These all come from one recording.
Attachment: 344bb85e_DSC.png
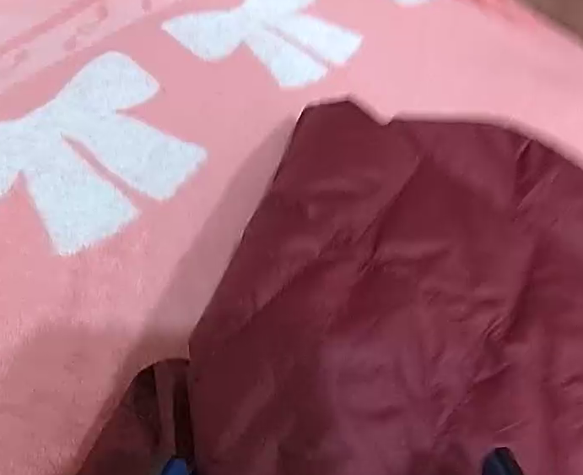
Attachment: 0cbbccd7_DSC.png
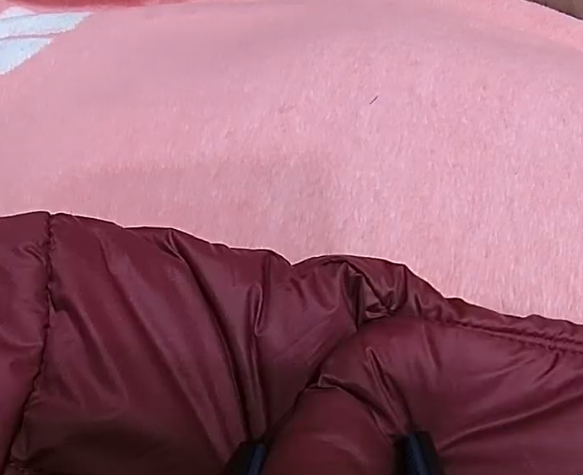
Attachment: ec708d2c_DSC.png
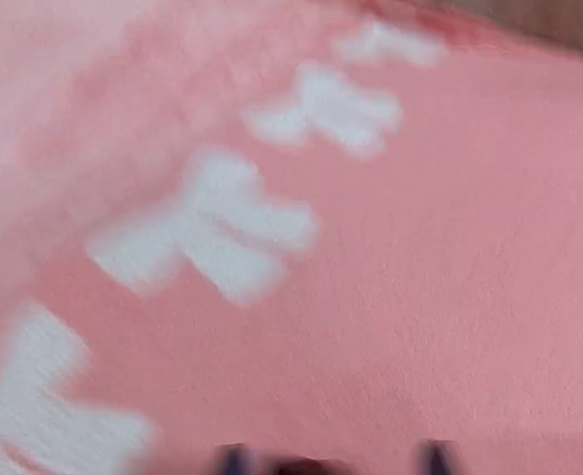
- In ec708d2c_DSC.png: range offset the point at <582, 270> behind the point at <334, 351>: 1.9 in
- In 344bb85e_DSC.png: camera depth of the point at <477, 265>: 7.6 in
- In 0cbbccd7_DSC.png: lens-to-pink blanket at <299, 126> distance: 6.8 in
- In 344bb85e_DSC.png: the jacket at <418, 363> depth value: 5.8 in
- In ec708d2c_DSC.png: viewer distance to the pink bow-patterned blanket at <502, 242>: 10.9 in
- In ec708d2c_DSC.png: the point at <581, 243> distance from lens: 11.0 in
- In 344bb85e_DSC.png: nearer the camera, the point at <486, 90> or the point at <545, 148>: The point at <545, 148>
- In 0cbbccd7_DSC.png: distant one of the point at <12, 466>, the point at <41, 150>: The point at <41, 150>
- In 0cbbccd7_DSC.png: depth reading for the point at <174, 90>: 7.7 in
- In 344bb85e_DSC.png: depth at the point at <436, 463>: 5.1 in
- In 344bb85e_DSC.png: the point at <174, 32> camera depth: 10.7 in
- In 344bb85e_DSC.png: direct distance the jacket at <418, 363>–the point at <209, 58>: 7.7 in
